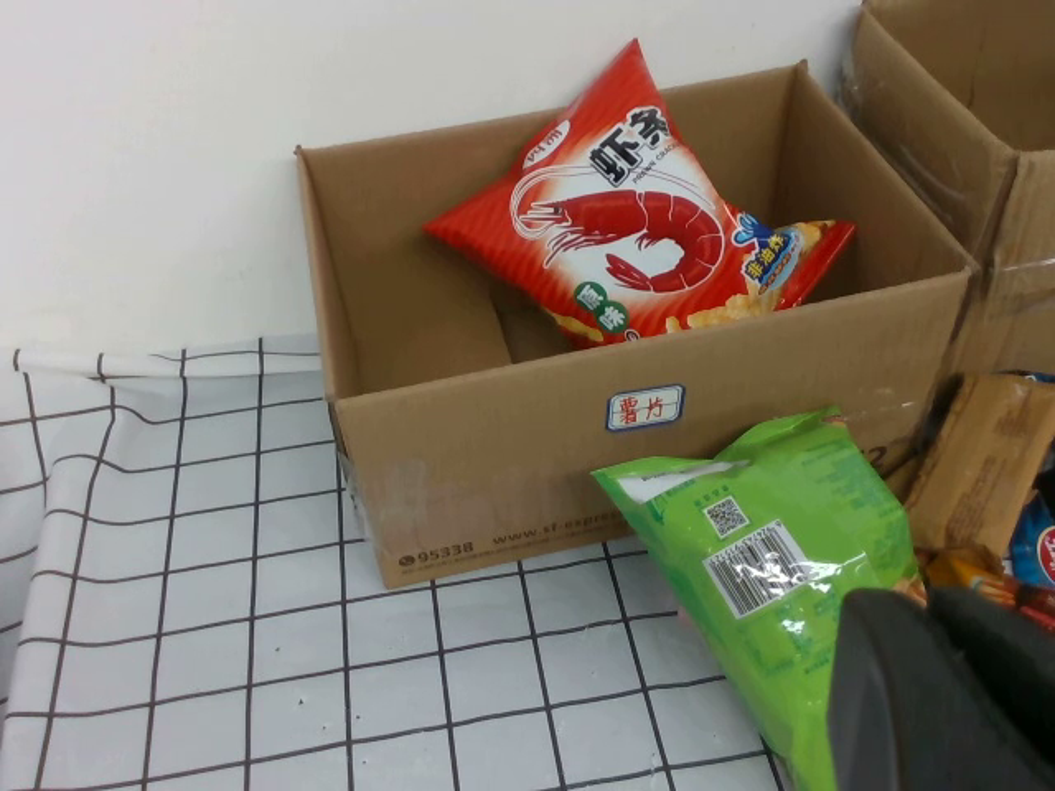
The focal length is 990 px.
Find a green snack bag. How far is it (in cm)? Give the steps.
Pixel: (775, 561)
Opposite edges: (705, 637), (903, 511)
Apparent size = √((903 - 705)² + (637 - 511)²) = 235 px
Real size ≈ 10.2 cm
Distance from the camera = focal length · real size / apparent size = 990 · 10.2 / 235 = 43.0 cm
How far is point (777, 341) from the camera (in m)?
0.47
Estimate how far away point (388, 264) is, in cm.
63.5
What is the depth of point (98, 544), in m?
0.57
